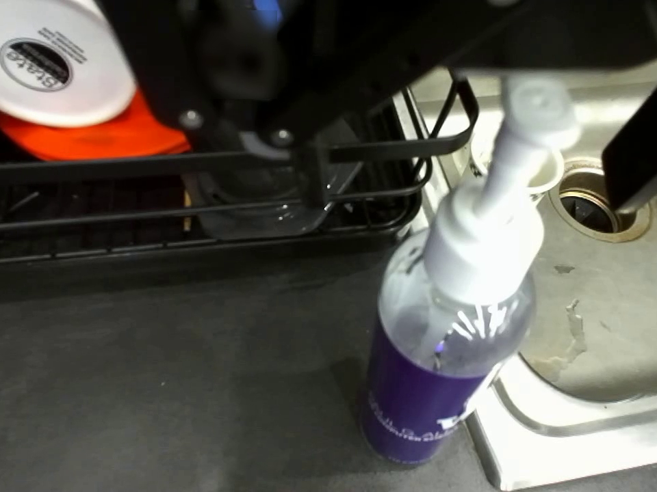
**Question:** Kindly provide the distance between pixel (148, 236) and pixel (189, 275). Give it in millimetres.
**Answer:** 38

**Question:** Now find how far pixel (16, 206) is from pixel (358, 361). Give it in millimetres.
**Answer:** 251

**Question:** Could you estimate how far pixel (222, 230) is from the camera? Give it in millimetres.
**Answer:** 333

